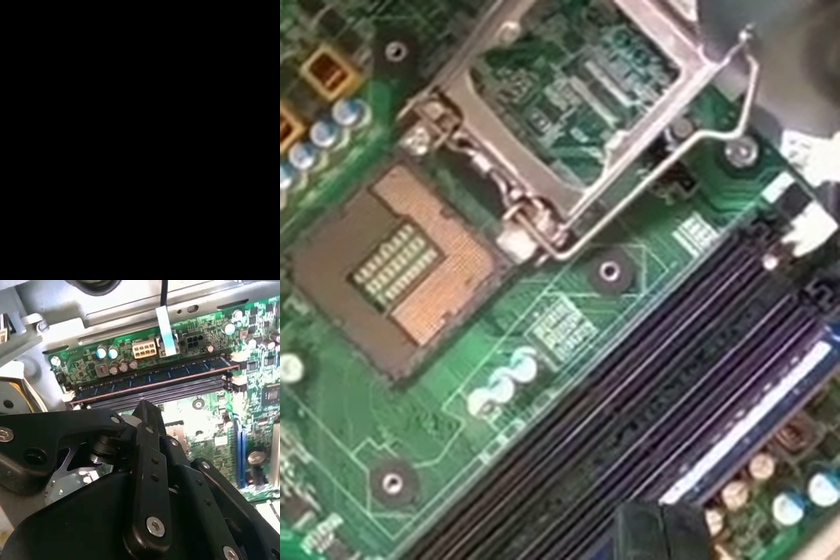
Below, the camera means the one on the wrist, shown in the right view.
Q1. is the open CPU socket @ column 396, row 260 over 8 cm wide
Return a boolean.
A1. False

Q2. What's the depth of the ram @ column 763, row 396 in this frame? No need to be exact.
A2. Its depth is about 21 cm.

Q3. Checking: how far is the open CPU socket @ column 396, row 260 from my camera right now? No need to be exact.
A3. Maybe 23 cm.

